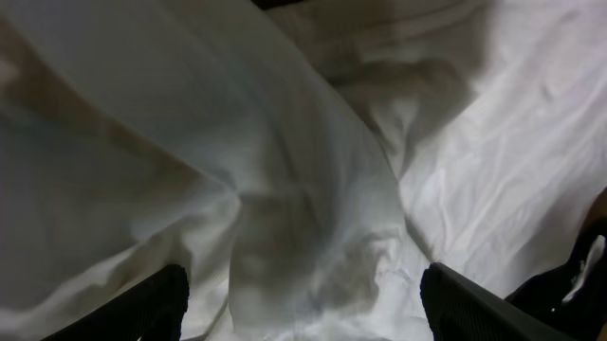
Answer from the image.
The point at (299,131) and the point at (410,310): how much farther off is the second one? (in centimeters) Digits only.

19.0

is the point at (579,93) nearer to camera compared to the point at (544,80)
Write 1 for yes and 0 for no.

0

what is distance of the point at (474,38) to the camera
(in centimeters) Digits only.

10.0

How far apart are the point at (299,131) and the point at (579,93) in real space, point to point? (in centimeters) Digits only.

15.3

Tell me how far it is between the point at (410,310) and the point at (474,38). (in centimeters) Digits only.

23.3

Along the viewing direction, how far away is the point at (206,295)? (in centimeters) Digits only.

11.5

